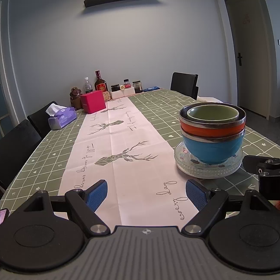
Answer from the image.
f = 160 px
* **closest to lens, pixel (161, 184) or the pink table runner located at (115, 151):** pixel (161, 184)
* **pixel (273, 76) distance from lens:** 163.1 cm
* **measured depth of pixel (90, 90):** 121.1 cm
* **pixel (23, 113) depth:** 119.7 cm
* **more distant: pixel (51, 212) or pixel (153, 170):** pixel (153, 170)
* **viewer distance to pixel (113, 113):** 83.9 cm
